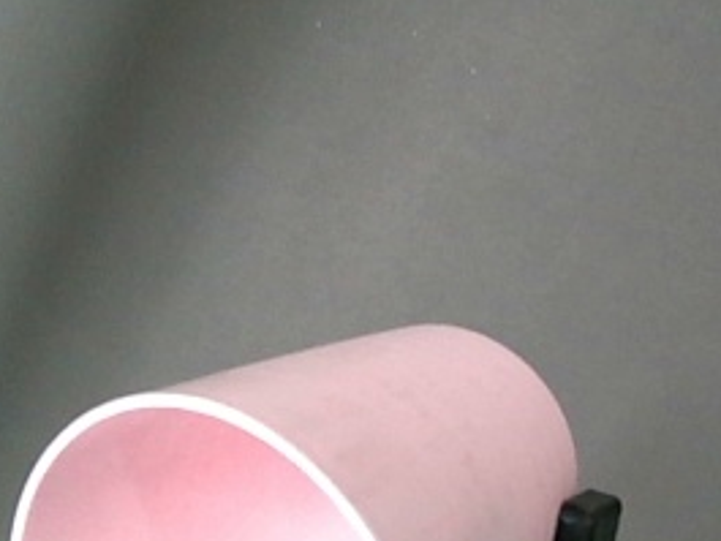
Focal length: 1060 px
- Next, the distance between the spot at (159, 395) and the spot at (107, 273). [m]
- About 0.559 m apart.
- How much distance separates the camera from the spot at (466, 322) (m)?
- 0.612 m.
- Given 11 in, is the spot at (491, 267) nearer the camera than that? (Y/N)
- N
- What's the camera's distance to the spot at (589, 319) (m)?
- The camera is 0.580 m from the spot at (589, 319).
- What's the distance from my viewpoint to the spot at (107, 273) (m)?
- That's 0.708 m.
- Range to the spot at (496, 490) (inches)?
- 6.6 in or so.
